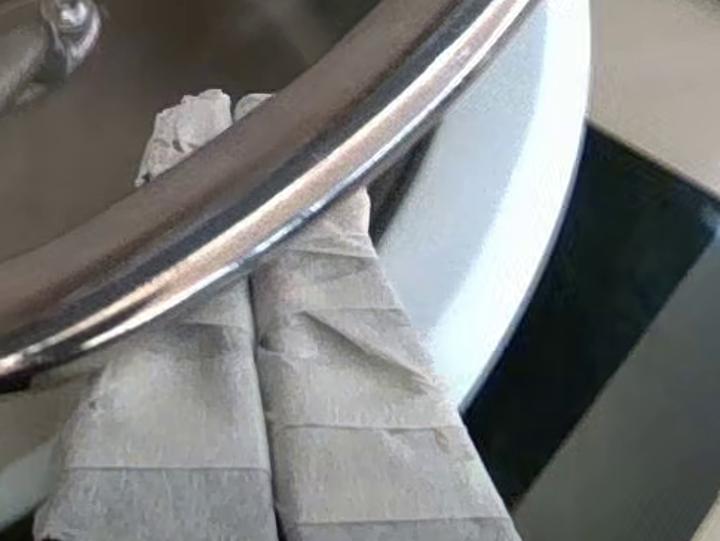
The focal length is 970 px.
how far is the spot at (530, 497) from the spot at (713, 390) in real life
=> Straight line: 6.7 centimetres.
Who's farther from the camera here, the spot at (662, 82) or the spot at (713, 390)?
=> The spot at (662, 82) lies farther out.
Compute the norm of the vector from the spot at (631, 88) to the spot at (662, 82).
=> 1.2 centimetres or so.
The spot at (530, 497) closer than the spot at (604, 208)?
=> Yes.
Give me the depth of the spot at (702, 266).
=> It's 34.3 centimetres away.
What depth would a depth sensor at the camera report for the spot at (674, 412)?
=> About 31.8 centimetres from the camera.
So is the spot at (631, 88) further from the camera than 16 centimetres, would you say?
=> Yes.
